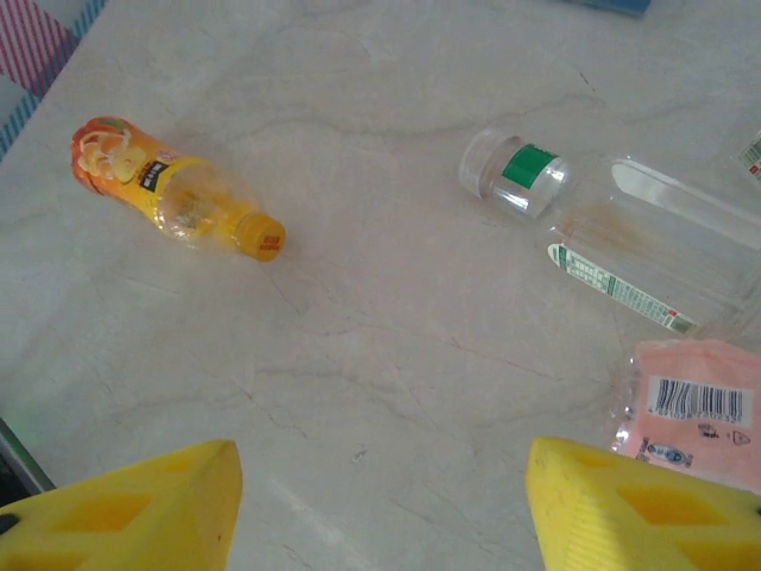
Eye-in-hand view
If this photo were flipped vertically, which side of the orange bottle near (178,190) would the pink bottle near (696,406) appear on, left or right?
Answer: right
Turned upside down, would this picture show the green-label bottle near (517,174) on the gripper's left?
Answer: yes
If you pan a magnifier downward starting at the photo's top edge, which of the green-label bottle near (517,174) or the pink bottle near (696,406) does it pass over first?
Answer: the green-label bottle
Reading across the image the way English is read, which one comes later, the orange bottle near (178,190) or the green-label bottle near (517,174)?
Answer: the green-label bottle
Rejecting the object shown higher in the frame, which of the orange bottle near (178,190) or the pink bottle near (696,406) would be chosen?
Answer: the pink bottle
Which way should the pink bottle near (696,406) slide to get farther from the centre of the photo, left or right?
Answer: right
